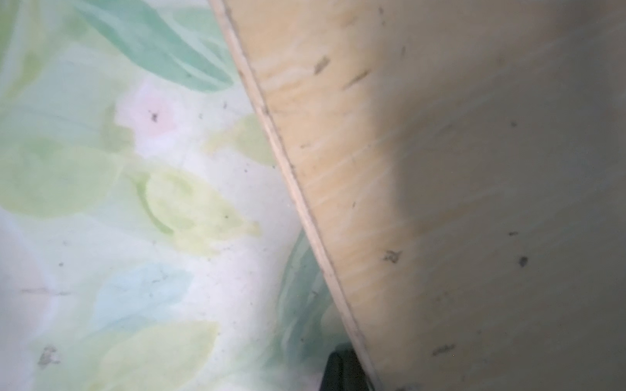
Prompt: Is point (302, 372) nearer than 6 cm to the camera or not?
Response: no

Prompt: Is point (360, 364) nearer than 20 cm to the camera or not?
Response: yes

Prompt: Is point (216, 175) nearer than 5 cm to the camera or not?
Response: no

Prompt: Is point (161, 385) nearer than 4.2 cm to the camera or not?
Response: no

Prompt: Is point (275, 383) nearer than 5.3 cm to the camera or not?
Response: no

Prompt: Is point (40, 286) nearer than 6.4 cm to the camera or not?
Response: no

